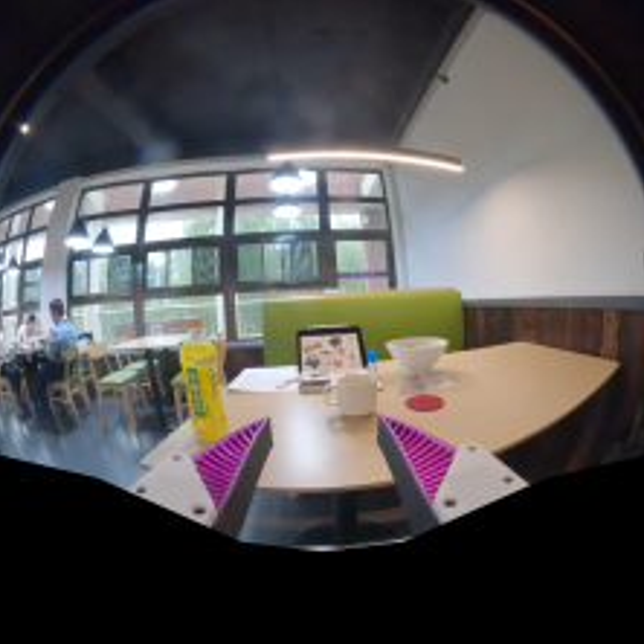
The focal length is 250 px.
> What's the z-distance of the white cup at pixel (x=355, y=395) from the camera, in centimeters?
49.5 centimeters
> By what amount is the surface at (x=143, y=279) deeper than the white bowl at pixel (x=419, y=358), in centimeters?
206.9 centimeters
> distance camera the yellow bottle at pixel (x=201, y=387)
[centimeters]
39.7 centimeters
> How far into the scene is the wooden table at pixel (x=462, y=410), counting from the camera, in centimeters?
45.3 centimeters
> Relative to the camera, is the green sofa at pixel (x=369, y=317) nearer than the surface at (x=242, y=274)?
yes
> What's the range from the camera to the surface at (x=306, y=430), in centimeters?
45.8 centimeters
